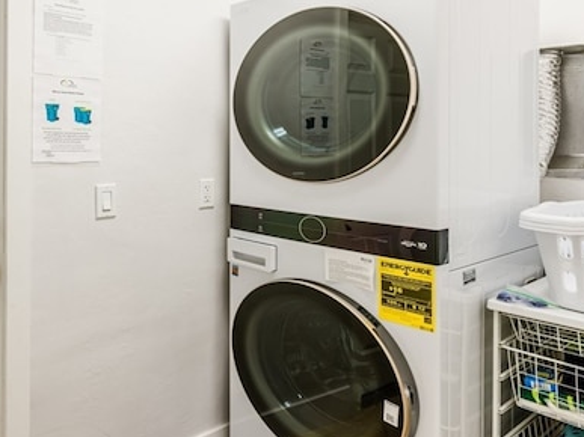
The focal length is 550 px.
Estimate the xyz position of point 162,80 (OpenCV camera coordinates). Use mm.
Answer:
(-440, -469, 1807)

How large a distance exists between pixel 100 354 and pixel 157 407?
0.33 metres

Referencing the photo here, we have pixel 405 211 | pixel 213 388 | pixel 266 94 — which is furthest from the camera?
pixel 213 388

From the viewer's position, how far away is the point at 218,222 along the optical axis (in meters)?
2.02

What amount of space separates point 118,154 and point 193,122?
1.08 ft

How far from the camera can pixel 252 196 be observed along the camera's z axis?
1861 millimetres

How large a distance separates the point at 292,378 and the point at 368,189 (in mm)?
693

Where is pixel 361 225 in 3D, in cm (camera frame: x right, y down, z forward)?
(19, 2, 158)

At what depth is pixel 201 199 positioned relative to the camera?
1958 mm

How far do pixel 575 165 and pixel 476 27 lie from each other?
720 mm

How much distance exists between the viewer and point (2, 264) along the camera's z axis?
4.83 feet

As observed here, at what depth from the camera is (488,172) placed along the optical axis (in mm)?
1651

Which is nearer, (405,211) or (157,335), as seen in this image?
(405,211)

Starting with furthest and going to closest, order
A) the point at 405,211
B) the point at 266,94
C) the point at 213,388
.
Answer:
the point at 213,388
the point at 266,94
the point at 405,211

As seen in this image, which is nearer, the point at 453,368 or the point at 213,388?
the point at 453,368

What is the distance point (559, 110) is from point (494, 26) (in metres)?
0.51

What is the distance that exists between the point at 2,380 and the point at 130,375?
0.43 metres

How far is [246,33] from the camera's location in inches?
72.2

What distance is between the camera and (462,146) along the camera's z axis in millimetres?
1527

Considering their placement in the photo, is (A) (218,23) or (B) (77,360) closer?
(B) (77,360)

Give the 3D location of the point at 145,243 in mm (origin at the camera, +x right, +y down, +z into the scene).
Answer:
(-495, 84, 1803)

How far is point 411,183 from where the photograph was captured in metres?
1.49

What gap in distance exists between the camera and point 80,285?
1.64 metres
